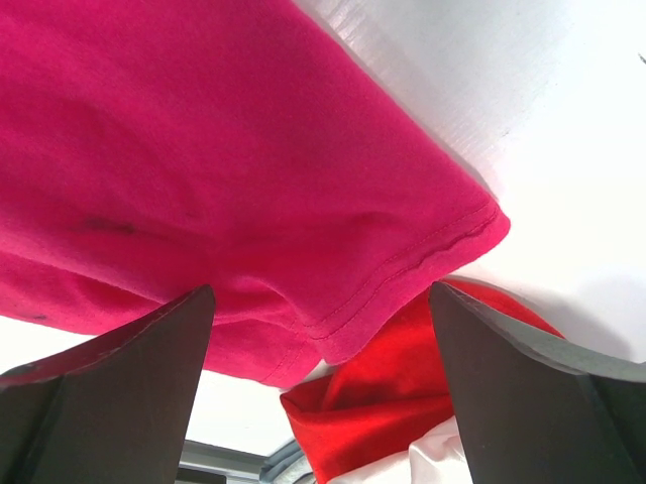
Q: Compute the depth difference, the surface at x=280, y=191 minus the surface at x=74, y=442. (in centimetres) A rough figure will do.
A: 7 cm
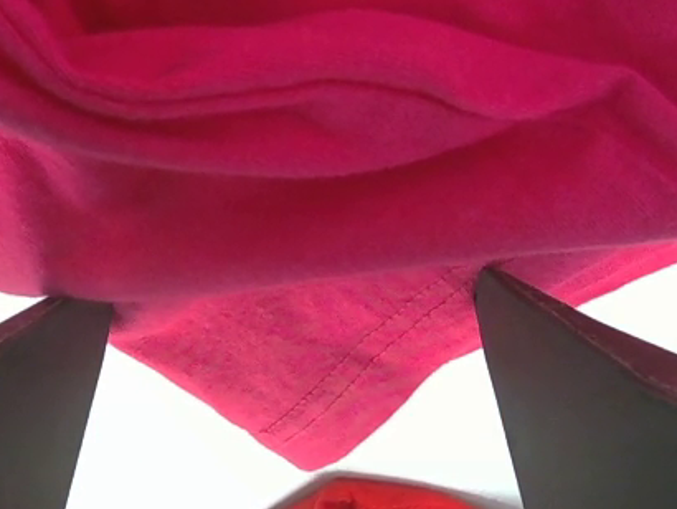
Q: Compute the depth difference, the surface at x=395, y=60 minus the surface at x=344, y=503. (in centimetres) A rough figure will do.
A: -13 cm
